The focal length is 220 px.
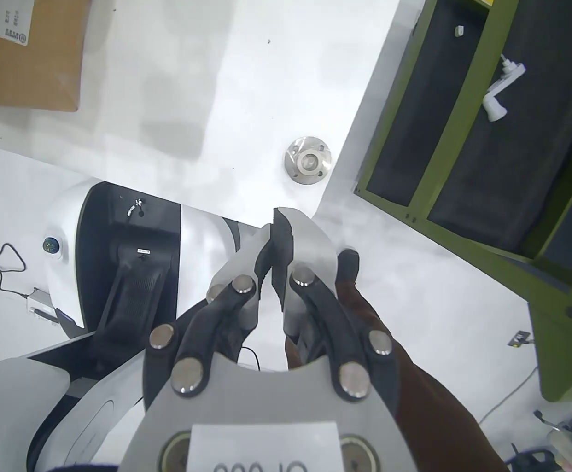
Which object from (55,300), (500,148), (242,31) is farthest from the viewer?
(55,300)

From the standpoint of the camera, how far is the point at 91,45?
21.0cm

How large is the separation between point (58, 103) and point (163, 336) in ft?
1.012

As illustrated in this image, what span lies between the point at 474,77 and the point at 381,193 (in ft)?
1.375

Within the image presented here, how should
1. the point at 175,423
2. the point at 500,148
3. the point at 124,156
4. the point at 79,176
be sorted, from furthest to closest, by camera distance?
the point at 79,176
the point at 500,148
the point at 124,156
the point at 175,423

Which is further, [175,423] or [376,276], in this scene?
[376,276]

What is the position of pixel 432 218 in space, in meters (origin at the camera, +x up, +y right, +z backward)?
(0.040, 0.333, -0.506)

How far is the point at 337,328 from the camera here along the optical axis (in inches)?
2.80

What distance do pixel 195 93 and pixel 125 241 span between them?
0.621 meters

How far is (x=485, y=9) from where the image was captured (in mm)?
564

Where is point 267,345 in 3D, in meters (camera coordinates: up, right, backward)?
(-0.606, -0.110, -1.229)

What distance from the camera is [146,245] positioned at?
676mm

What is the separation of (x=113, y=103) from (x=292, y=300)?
312 millimetres

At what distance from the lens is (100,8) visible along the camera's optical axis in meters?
0.196

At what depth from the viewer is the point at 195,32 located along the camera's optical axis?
0.213 metres

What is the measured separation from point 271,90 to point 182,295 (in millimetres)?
625

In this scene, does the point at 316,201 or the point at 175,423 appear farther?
the point at 316,201

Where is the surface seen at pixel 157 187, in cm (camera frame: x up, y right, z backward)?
(6.2, -16.9, -27.7)

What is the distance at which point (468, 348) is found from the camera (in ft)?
4.215

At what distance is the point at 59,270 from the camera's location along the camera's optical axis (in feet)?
2.002

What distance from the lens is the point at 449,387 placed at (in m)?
1.400

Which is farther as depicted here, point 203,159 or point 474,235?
point 474,235

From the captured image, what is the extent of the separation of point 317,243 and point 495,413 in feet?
8.124
